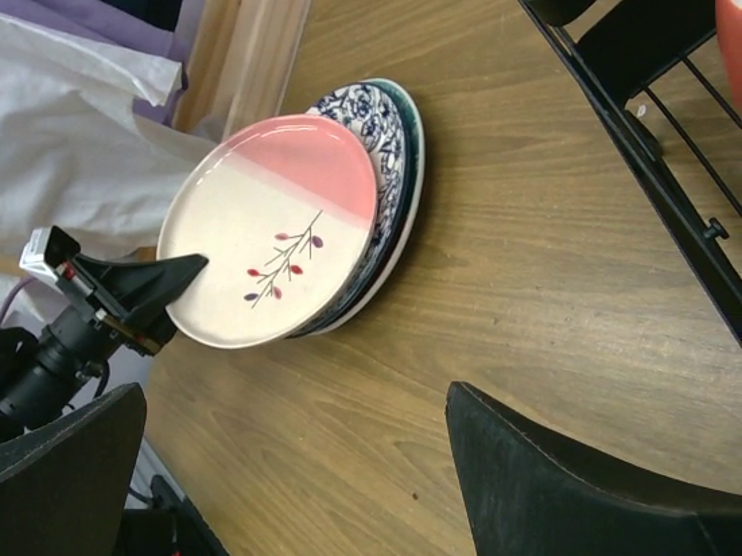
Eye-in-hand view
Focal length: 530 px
The side of the gripper that the patterned plate at <279, 205> is on is the left.
